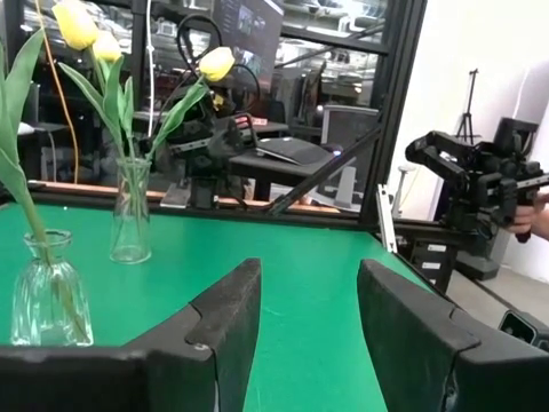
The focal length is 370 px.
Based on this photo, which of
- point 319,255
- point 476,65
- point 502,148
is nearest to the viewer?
point 319,255

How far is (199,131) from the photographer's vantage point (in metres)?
0.602

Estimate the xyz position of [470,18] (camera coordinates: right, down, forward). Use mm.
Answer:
(1557, -1485, 2916)

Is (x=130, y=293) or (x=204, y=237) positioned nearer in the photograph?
(x=130, y=293)

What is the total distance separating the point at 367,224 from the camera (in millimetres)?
829

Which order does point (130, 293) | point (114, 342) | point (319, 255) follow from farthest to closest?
point (319, 255)
point (130, 293)
point (114, 342)

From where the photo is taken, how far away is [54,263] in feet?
1.089

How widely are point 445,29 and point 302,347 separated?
329.3 centimetres

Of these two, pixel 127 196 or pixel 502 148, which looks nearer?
pixel 127 196

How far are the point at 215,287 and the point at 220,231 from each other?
0.613 meters

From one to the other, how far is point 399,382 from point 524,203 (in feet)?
2.579

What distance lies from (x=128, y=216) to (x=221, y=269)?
5.97 inches

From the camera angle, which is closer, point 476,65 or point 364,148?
point 364,148

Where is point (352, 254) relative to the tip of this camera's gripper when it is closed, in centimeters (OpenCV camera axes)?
(13.2, 6.9, 56.5)

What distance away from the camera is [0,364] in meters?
0.035

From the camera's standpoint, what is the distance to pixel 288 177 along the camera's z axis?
1.145 meters

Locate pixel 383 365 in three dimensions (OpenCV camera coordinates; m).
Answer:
(0.026, 0.037, 0.086)

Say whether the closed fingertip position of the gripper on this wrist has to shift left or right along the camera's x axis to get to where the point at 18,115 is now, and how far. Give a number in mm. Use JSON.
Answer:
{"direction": "left", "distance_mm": 217}

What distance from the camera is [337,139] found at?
2.383 m

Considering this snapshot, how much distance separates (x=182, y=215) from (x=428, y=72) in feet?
9.813

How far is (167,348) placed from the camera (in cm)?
5.7

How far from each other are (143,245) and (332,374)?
1.079ft

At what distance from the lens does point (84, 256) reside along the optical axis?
20.52 inches

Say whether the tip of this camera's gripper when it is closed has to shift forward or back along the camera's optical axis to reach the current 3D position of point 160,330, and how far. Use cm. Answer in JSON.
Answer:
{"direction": "back", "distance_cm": 4.6}

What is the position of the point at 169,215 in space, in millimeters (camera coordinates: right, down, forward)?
(-206, 19, 732)

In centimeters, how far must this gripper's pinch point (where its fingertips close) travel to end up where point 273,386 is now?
27.4

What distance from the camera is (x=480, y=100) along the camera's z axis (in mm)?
3110
